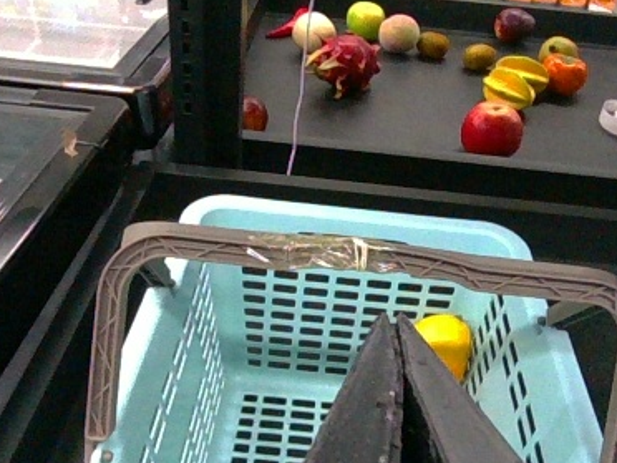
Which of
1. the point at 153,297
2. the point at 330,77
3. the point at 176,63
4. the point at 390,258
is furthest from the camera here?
the point at 330,77

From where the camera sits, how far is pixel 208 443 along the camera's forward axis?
585mm

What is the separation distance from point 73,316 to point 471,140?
2.227 ft

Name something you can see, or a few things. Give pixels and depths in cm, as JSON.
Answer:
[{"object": "handle", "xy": [374, 256], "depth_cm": 32.1}]

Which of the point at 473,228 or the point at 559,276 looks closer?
the point at 559,276

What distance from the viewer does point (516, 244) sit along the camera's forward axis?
1.821 feet

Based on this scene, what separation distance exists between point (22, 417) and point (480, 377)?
37.3cm

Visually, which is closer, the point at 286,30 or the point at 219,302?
the point at 219,302

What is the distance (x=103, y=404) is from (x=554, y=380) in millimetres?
276

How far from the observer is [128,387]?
1.250ft

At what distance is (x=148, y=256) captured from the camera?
33.8cm

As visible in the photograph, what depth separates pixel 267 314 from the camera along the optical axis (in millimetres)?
618

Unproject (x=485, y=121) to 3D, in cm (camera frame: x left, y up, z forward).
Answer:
(-27.9, 17.3, 103.5)

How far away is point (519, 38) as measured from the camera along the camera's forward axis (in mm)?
1454

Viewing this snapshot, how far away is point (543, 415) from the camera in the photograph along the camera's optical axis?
430mm

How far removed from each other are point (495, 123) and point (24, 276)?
734 millimetres

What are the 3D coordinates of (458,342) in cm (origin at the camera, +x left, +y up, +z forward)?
(-13.0, -9.6, 57.5)

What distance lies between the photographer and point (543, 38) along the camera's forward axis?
1.485m
